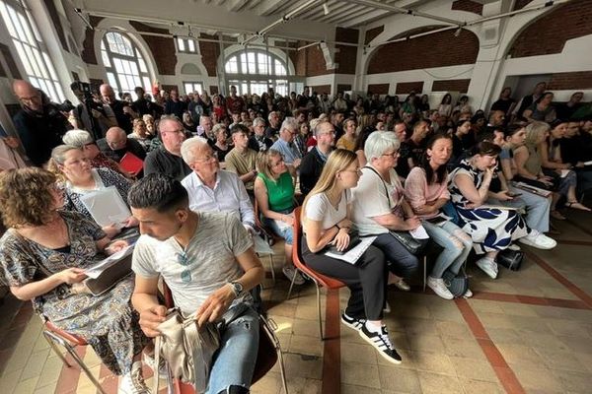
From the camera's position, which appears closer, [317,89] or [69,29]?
[69,29]

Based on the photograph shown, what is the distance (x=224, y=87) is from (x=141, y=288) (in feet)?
30.8

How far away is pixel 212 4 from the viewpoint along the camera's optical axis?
666 centimetres

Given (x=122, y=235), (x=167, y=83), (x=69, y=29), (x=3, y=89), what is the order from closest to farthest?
(x=122, y=235), (x=3, y=89), (x=69, y=29), (x=167, y=83)

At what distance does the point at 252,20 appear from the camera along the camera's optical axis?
285 inches

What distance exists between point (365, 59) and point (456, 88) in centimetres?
402

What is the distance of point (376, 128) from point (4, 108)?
17.2 feet

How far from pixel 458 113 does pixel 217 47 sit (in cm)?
1143

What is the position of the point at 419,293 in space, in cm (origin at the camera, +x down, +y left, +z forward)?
(86, -110, 222)

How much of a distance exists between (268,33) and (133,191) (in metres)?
8.13

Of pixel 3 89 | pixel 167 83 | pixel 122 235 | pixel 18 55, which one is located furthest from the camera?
pixel 167 83

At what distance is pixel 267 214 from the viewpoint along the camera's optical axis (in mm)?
2227

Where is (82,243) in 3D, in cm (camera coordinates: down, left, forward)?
(25, 112, 131)

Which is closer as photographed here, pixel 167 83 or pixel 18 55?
pixel 18 55

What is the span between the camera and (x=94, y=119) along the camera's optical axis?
383 centimetres

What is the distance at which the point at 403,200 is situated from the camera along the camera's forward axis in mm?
2109

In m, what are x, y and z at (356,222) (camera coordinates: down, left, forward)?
(0.20, -0.47, 1.94)

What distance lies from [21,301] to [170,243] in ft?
7.55

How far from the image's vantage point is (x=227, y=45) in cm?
1328

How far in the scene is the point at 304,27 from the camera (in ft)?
27.2

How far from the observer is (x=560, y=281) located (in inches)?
92.9

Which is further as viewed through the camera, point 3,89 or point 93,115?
point 93,115

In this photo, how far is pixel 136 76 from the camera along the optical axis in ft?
38.0
